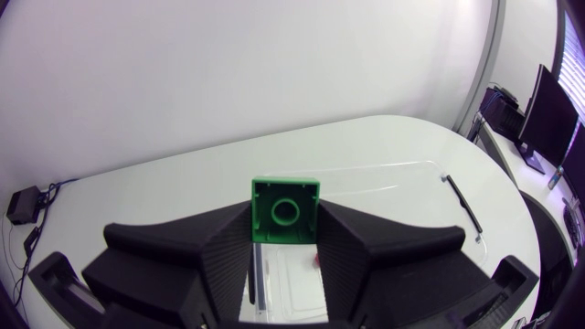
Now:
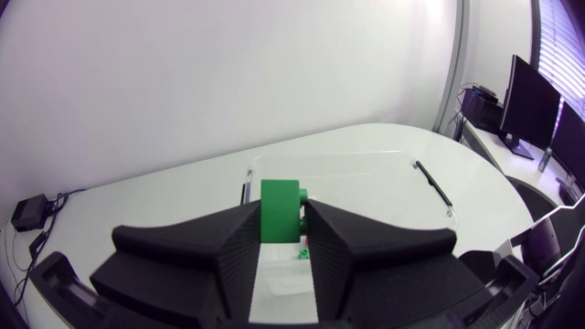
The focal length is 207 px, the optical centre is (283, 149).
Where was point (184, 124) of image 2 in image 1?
[180, 110]
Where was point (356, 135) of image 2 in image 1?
[374, 129]
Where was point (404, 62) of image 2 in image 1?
[430, 53]
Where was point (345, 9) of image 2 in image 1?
out of view
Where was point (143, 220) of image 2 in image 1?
[134, 220]
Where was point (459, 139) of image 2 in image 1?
[474, 138]
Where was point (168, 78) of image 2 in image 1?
[161, 57]
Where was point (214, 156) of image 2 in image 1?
[214, 144]
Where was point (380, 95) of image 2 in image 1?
[402, 86]
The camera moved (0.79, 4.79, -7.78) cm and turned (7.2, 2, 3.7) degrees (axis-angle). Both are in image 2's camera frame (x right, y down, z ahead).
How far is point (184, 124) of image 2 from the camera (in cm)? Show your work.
In image 1: (180, 110)
Lens distortion: too large to triangulate
Estimated depth ≈ 53.4 cm
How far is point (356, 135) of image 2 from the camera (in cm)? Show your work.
In image 1: (374, 129)
Lens distortion: too large to triangulate
Estimated depth ≈ 74.0 cm
